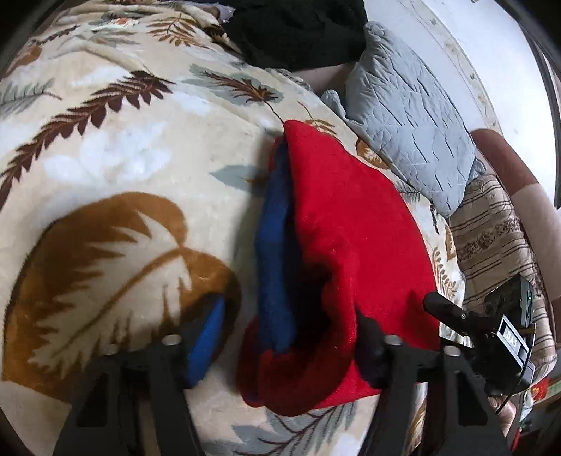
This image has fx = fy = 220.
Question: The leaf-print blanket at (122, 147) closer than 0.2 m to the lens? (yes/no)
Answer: Yes

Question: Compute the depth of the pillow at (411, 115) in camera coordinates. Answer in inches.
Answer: Approximately 15.3 in

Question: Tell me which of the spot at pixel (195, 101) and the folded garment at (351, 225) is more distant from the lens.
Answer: The spot at pixel (195, 101)

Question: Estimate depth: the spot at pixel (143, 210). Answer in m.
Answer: Approximately 0.108 m

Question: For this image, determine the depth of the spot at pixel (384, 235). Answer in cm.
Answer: Approximately 17.4 cm

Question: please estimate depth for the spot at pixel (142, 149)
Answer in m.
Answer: Approximately 0.124 m

